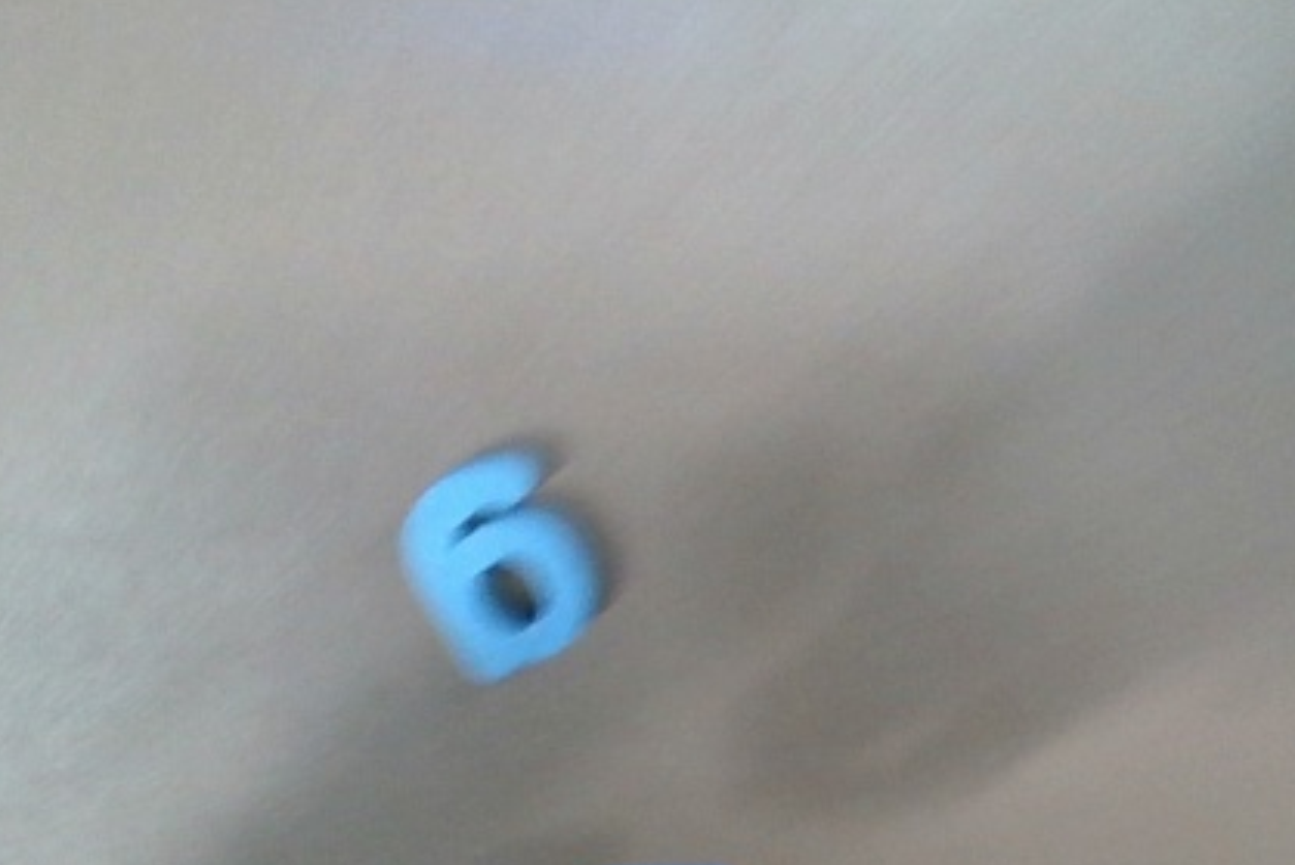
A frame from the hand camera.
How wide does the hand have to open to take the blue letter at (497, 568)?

about 1.0 in

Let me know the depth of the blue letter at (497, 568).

about 7.5 in

